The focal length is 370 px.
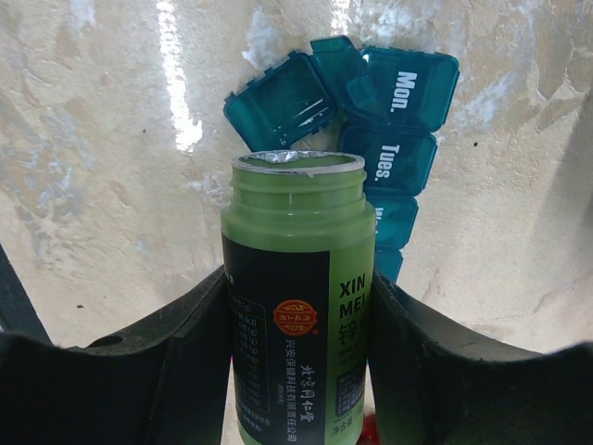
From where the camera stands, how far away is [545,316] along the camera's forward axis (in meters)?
0.240

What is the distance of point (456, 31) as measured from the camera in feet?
0.481

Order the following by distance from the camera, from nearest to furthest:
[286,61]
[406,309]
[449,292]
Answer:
[406,309] < [286,61] < [449,292]

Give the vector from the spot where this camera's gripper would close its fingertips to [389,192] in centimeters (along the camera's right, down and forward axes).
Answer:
(3.8, -3.3, 0.8)

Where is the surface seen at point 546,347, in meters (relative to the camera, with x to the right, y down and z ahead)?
(0.173, 0.085, 0.258)

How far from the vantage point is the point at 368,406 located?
0.282 metres

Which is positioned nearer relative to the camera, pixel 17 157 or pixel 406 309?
pixel 406 309

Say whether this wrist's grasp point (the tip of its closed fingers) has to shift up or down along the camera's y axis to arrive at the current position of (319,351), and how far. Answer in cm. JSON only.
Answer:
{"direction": "down", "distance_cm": 1.9}

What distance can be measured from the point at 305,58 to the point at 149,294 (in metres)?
0.155

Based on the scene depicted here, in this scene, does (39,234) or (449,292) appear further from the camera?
(449,292)

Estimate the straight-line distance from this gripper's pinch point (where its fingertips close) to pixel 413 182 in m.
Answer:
0.062

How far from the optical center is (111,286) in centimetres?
20.5

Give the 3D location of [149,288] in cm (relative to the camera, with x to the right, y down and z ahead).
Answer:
(-8.8, 3.5, 20.8)

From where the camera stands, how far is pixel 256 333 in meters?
0.108

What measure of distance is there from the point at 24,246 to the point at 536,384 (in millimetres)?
226

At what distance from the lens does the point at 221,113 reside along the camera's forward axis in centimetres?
15.8

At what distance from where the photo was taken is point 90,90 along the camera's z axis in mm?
150

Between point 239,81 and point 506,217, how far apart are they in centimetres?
15.4

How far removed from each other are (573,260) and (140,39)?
10.04 inches

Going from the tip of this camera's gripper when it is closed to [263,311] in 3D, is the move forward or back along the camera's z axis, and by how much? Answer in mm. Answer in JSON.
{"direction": "back", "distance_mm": 45}

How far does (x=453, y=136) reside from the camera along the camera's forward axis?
0.559ft

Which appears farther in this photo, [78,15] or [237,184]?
[78,15]

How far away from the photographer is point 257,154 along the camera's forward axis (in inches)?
4.56

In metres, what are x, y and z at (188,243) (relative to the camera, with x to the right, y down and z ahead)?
(-0.061, 0.008, 0.193)

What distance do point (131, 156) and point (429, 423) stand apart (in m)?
0.158

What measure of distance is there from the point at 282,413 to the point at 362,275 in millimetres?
50

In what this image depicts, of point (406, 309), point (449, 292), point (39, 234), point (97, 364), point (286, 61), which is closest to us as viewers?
point (97, 364)
